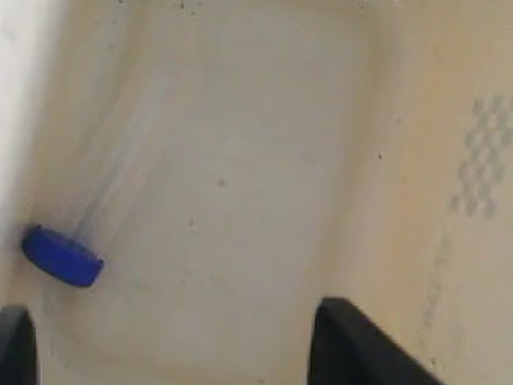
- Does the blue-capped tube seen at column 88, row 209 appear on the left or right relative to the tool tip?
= left
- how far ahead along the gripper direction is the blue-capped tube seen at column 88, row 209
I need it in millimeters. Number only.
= 212
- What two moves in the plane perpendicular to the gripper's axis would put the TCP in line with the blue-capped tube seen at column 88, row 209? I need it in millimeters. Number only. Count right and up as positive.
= -35, -71
